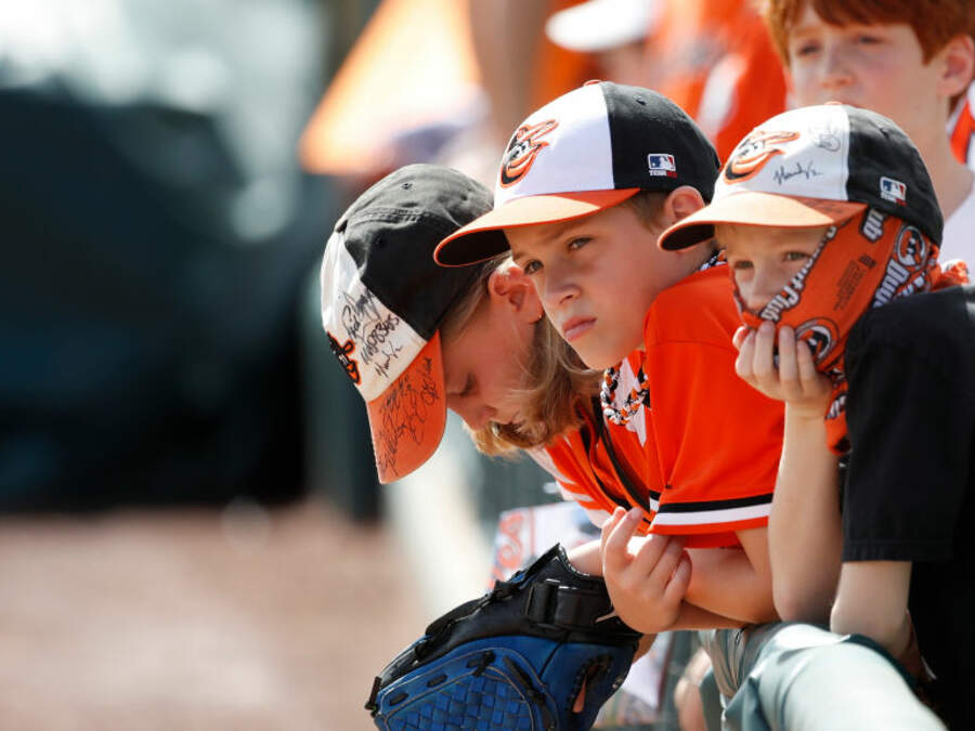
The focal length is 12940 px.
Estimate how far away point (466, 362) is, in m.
10.461
